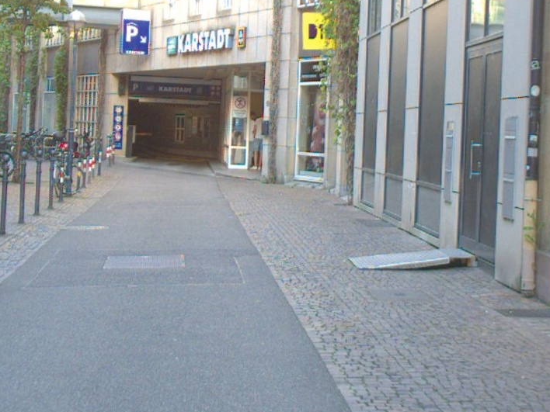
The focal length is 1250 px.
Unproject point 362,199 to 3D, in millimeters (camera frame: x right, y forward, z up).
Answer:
(1656, 23951, 134)

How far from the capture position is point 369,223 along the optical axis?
1975cm

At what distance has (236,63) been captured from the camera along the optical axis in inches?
1465

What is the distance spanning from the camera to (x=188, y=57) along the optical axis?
40711 millimetres

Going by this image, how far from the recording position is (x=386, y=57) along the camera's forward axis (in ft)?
69.1

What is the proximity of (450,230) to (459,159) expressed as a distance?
0.92 m

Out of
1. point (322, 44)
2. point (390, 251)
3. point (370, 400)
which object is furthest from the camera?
point (322, 44)

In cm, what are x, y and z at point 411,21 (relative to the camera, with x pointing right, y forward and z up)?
(203, 1852, 262)

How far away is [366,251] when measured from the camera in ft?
51.7

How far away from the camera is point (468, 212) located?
14762mm

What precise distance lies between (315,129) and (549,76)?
2196 cm

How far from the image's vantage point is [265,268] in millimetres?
13569

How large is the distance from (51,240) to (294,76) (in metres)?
17.7

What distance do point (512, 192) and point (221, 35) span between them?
1041 inches

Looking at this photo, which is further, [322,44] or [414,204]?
[322,44]

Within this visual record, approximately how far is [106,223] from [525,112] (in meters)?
9.45

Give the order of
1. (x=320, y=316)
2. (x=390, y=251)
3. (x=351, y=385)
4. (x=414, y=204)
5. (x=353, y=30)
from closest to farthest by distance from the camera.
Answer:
(x=351, y=385)
(x=320, y=316)
(x=390, y=251)
(x=414, y=204)
(x=353, y=30)

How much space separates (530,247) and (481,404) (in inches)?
188

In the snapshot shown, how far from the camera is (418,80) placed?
58.7 feet

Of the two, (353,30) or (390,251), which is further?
(353,30)

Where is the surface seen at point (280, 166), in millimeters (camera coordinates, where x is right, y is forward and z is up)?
(169, 34434, 1047)

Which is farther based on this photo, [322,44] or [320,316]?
[322,44]

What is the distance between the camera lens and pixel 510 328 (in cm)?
982
